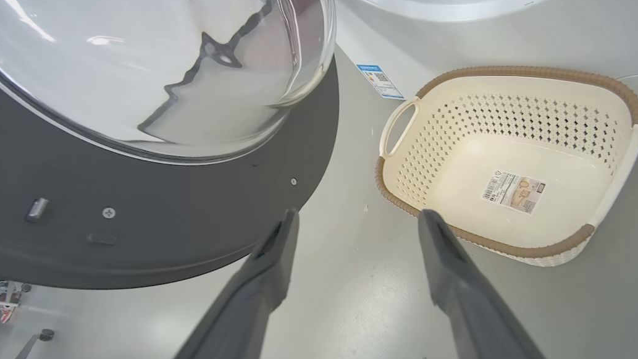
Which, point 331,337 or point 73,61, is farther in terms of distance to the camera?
point 331,337

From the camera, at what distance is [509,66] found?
38.0 centimetres

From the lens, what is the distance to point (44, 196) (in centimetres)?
18.0

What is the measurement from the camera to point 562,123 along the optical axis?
1.251 feet

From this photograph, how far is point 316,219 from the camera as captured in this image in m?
0.719

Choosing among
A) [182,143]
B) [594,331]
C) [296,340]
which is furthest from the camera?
[296,340]

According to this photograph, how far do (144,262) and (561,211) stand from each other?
484mm

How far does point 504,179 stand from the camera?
0.454 metres

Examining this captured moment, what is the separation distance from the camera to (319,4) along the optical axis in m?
0.272

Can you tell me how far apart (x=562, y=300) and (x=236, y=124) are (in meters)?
0.428

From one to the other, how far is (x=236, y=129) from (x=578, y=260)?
431 millimetres

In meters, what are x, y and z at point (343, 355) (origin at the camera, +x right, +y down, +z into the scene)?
(0.042, 0.307, 0.508)

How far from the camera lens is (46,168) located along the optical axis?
182mm

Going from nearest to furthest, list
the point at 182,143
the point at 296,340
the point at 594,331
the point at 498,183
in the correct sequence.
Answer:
the point at 182,143
the point at 594,331
the point at 498,183
the point at 296,340

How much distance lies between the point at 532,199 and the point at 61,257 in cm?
51.6

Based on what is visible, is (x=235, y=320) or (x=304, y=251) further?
(x=304, y=251)

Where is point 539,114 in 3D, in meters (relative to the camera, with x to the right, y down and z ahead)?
(0.309, -0.092, 0.398)

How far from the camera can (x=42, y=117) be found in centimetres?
18.3

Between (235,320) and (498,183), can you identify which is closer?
(235,320)

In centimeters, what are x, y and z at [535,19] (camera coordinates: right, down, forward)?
(22.8, -17.0, 30.2)

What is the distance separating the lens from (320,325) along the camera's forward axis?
1.864 feet

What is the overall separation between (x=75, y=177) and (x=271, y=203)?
15.0 centimetres

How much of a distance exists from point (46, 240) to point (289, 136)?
0.210m
